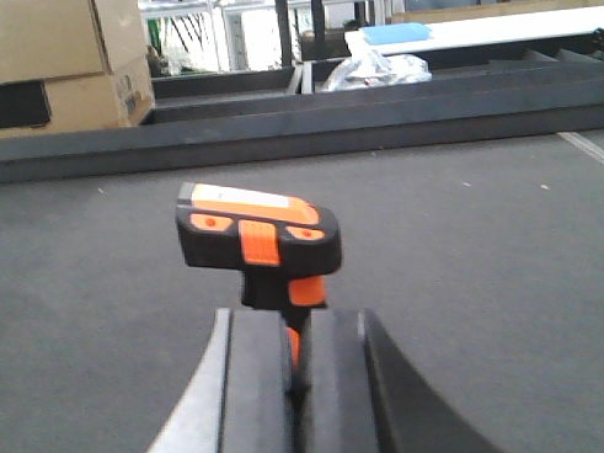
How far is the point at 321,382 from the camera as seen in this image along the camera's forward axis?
0.305 feet

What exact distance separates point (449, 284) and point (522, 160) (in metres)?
0.349

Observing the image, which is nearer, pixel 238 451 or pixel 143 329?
pixel 238 451

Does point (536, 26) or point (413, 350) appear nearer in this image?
point (413, 350)

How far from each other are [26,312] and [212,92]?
4.388 ft

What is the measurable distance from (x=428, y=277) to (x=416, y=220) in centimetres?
13.2

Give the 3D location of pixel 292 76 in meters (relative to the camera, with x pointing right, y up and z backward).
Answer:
(-0.029, 0.460, -1.850)

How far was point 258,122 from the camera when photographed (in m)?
0.965

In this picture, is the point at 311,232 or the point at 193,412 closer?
the point at 193,412

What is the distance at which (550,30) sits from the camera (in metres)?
2.044

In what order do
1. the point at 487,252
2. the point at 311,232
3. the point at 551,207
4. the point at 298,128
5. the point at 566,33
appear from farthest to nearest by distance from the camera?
the point at 566,33
the point at 298,128
the point at 551,207
the point at 487,252
the point at 311,232

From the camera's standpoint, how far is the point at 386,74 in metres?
1.639

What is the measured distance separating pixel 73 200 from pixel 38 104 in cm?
20.0

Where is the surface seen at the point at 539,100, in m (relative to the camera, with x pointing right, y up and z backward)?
(0.362, 0.192, -0.924)

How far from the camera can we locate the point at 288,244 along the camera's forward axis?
1.162ft

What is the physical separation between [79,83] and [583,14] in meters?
2.070

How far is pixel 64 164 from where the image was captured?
101.1 centimetres

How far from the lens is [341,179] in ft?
2.882

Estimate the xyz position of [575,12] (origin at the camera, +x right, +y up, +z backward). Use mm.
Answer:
(1087, 851, -2401)

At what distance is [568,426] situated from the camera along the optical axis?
1.378 ft

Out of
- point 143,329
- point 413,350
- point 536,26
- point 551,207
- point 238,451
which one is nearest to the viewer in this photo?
point 238,451

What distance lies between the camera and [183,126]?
0.973m

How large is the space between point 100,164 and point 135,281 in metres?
0.404
